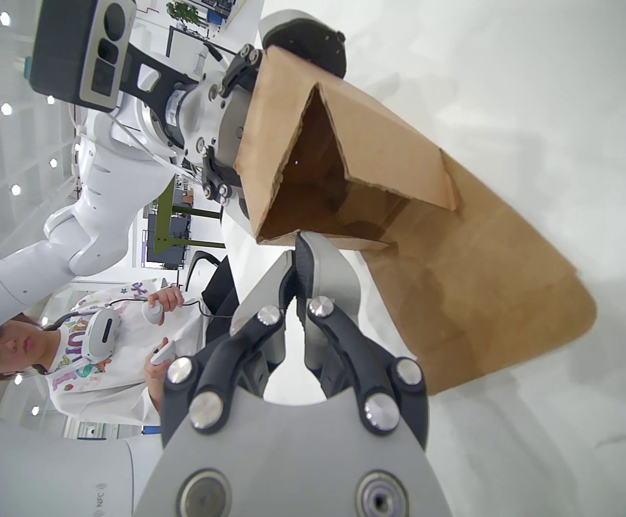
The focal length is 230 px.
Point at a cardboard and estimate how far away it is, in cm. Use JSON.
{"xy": [477, 293], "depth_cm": 10.4}
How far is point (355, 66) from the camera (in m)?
0.190
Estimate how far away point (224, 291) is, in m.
0.750
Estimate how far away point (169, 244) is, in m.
0.978
